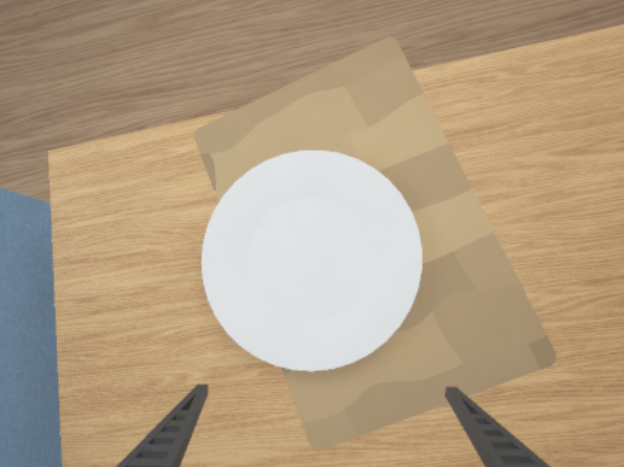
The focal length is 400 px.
1. From the camera's perspective on the wrist, up or down to point at the spot at (604, 396)? Answer in JSON.
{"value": "down"}
2. Is the spot at (515, 341) on the gripper's right or left side? Answer in JSON.
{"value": "right"}
3. What is the lateral distance, with direction, from the gripper tips to the spot at (604, 396)? I need it in inches. Answer in JSON. Use signs: + is left.
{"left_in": -11.4}
4. camera to the plate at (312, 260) distance pls
I need it in inches. Answer in JSON.
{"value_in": 18.0}
5. How far forward of the tool tip is the spot at (604, 396), along the tool axis? I need it in inches. Answer in JSON.
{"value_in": 8.1}
6. How much more must the gripper move forward for its fingers to be level with the spot at (515, 341)? I need it in inches. Answer in JSON.
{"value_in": 9.2}
